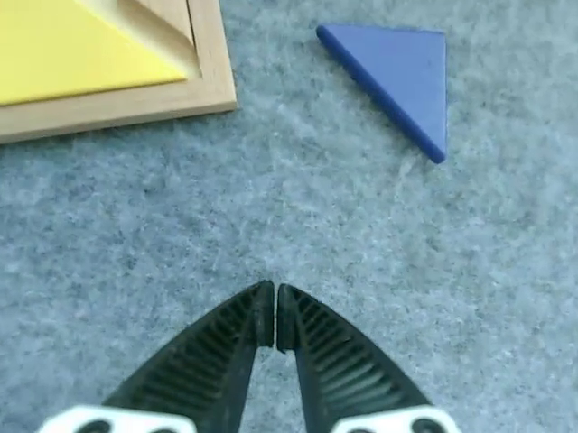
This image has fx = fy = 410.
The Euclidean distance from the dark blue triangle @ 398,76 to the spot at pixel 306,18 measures 4cm.
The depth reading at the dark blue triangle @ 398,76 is 15cm.
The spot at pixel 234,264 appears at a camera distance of 15cm.
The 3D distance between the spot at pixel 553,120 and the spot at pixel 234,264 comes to 14cm.
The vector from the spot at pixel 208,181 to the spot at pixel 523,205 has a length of 12cm.
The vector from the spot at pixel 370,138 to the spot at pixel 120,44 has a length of 10cm.
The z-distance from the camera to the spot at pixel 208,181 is 15cm.
